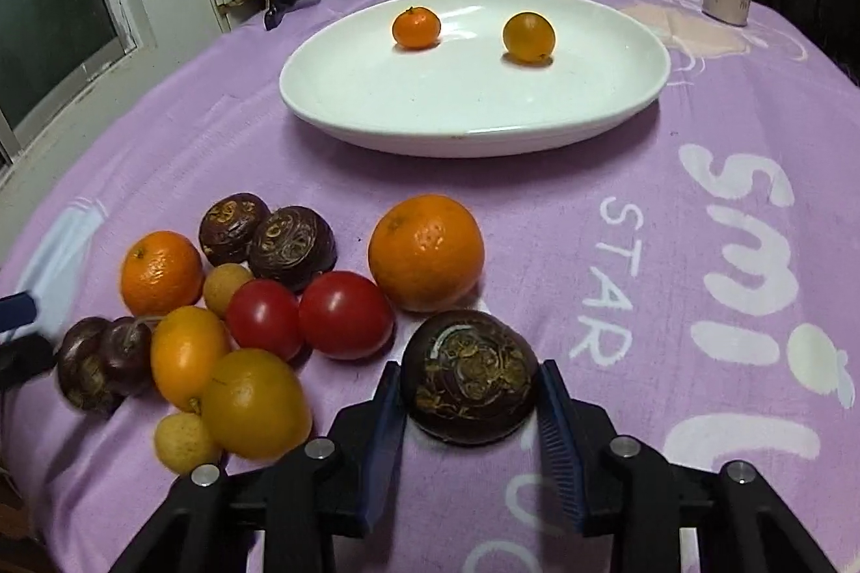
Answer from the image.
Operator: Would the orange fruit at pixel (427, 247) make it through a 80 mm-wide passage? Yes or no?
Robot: yes
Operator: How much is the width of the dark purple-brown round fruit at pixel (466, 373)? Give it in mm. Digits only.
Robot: 38
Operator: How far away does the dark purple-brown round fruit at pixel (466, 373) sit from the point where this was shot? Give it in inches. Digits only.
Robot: 4.1
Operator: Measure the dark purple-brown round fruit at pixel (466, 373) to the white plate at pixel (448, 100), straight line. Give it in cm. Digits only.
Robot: 17.6
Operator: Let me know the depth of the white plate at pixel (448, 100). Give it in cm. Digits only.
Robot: 22.4
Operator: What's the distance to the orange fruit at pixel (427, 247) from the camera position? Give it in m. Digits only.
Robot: 0.122
